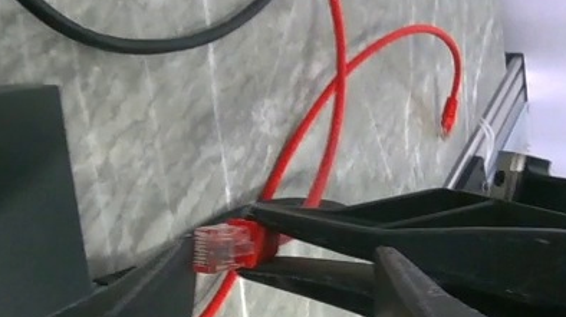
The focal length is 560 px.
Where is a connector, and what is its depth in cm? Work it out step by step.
Location: (237, 244)
Edges: (230, 220), (237, 266)
Apparent span = √((237 - 230)² + (266 - 220)²) = 47 px
Real span ≈ 1.3 cm
Depth = focal length × real span / apparent span = 560 × 1.3 / 47 = 15.5 cm
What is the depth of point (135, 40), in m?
0.24
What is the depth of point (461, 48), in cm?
55.0
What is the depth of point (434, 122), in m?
0.52
